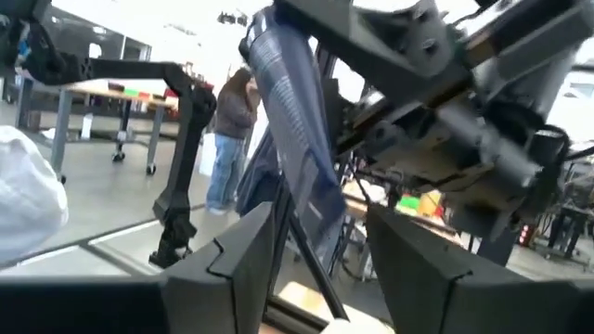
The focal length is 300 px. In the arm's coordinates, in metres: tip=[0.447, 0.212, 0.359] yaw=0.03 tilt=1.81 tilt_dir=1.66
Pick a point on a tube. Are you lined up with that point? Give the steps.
Tube: pixel (289, 130)
Going straight down, the gripper lands at: (325, 216)
Offset right in the picture: about -0.020 m
Offset up in the picture: about 0.019 m
Picture right, in the arm's axes = (cos(yaw), sin(yaw)) = (cos(0.03), sin(0.03)) = (1.000, 0.030)
Picture up, in the arm's axes = (-sin(yaw), cos(yaw)) = (-0.030, 1.000)
Move = offset right * picture right + offset up * picture up = -0.020 * (1.000, 0.030) + 0.019 * (-0.030, 1.000) = (-0.021, 0.018) m
New position = tip + move = (0.447, 0.212) + (-0.021, 0.018) = (0.426, 0.230) m
Length of the move = sqrt((-0.021)^2 + 0.018^2) = 0.028 m
Lined up (within 0.02 m)? 0.028 >= 0.02, so no
